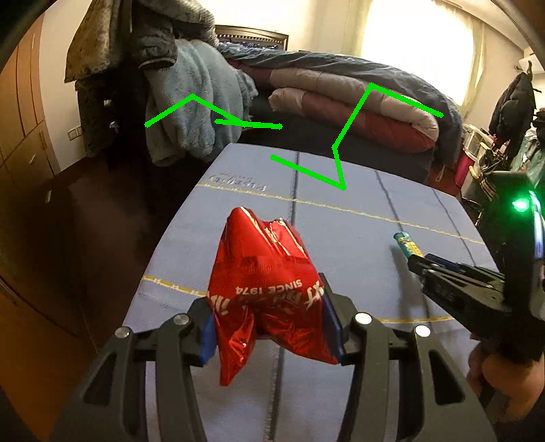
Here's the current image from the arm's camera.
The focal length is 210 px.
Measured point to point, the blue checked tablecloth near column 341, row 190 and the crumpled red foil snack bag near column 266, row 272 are 26.5 cm apart.
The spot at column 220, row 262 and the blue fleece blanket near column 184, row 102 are 45.5 cm apart.
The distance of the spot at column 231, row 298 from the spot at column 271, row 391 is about 10.4 cm.
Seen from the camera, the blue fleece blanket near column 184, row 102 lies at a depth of 38.7 cm.
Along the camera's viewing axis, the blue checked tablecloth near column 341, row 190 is 31.7 cm out.
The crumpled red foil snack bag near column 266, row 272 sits 8.8 cm from the camera.
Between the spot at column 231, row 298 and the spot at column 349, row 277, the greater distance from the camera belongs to the spot at column 349, row 277.
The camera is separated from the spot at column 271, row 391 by 12.3 cm.
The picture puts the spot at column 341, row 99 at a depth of 51.1 cm.
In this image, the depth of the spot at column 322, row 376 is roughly 13.3 cm.
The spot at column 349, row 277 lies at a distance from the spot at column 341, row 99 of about 54.0 cm.
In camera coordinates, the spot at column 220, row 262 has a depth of 9.5 cm.
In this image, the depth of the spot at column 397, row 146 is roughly 46.3 cm.
